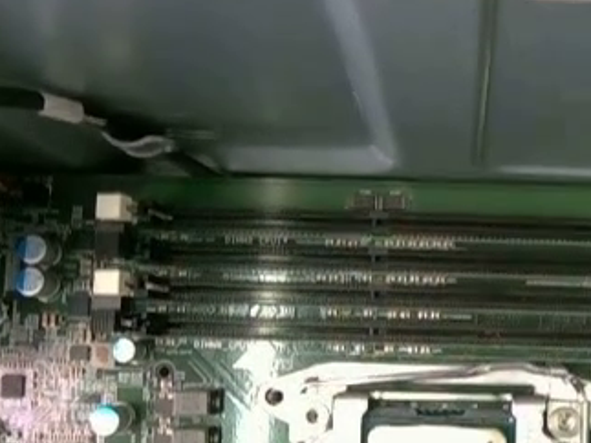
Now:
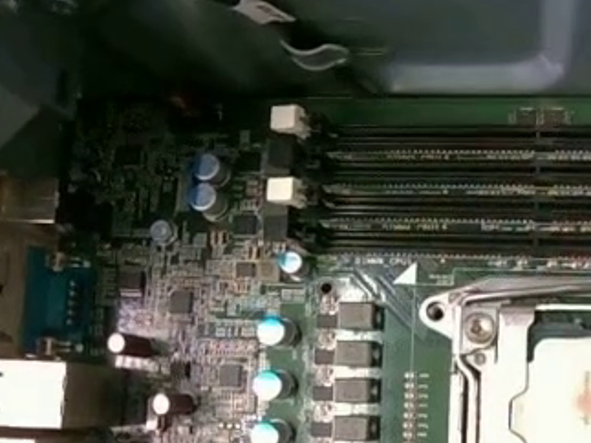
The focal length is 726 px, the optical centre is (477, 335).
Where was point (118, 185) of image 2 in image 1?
out of view
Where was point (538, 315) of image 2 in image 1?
[373, 402]
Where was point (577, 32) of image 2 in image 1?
[399, 137]
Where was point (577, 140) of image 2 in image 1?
[412, 227]
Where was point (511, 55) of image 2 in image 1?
[344, 145]
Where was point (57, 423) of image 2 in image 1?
out of view
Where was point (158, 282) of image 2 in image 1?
out of view
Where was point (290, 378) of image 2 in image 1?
out of view
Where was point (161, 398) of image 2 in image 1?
out of view
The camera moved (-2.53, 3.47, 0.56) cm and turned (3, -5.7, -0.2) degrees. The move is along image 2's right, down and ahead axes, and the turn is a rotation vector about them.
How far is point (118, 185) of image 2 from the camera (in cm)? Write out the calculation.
In image 1: out of view, so can't triangulate
Depth by eye: about 21.5 cm
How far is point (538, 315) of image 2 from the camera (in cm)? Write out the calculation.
In image 1: (373, 402)
Lens distortion: small
Without the rotation = (373, 402) rotated by (-3, 5.7, 0.2) degrees = (445, 440)
Disparity in y = 440 - 315 = 125 px
Pixels from centre = 440 - 335 = 105 px
Depth = (focal length * move down - pixels from centre * move ahead) / disparity = (726 * 3.47 - 105 * 0.56) / 125 = (2519.22 - 58.8) / 125 = 2460.42 / 125 = 19.7 cm
